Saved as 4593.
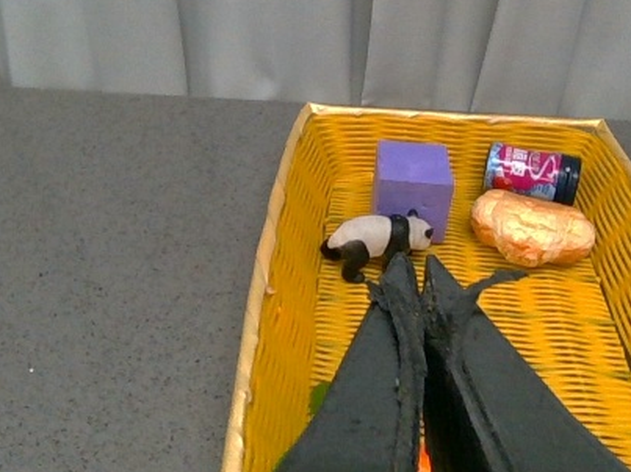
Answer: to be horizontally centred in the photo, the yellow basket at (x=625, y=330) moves left.
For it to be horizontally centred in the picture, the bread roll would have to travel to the left.
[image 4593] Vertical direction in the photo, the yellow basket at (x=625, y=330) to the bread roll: up.
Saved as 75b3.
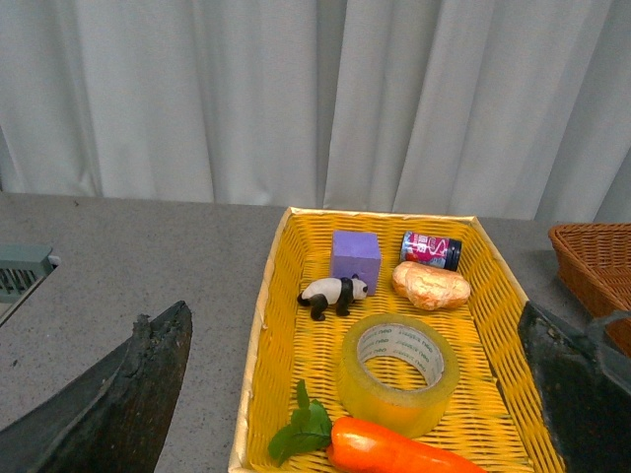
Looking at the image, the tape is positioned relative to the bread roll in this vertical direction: down.
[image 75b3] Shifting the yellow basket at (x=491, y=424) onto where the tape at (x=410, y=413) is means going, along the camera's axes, 8.7 cm left, 2.8 cm up and 3.9 cm back.
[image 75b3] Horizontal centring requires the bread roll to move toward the left.
